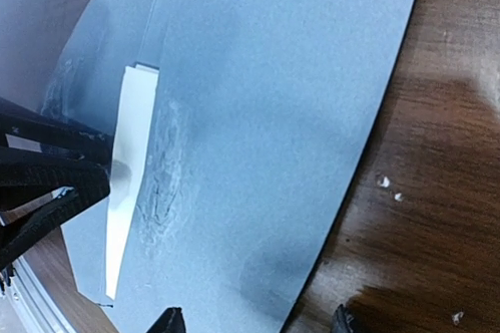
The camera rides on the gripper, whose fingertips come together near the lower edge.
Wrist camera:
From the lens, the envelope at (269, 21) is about 0.103 m away.
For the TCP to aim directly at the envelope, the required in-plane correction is 0.004 m to the right and 0.081 m up.
